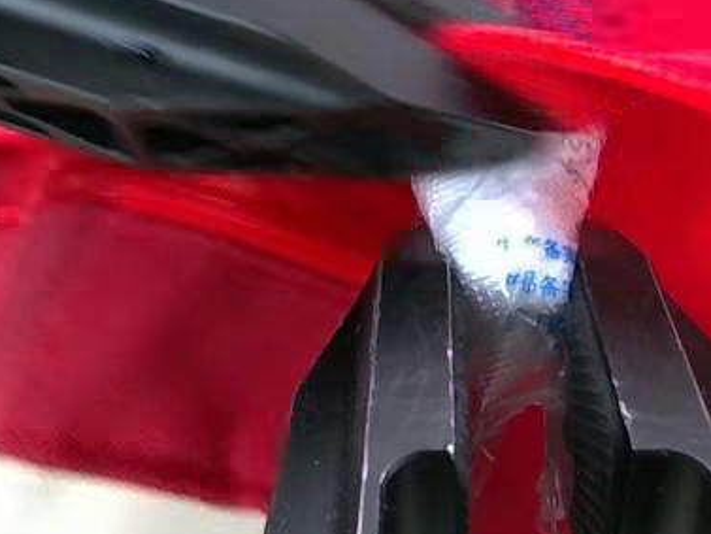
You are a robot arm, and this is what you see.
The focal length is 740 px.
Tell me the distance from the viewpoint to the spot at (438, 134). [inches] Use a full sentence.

The image puts the spot at (438, 134) at a depth of 2.9 inches.

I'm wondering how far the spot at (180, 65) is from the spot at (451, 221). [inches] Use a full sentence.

The spot at (451, 221) and the spot at (180, 65) are 1.2 inches apart.

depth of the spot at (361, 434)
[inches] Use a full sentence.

The spot at (361, 434) has a depth from the camera of 2.4 inches.

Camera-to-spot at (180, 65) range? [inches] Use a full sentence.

The distance from the camera to the spot at (180, 65) is 2.8 inches.

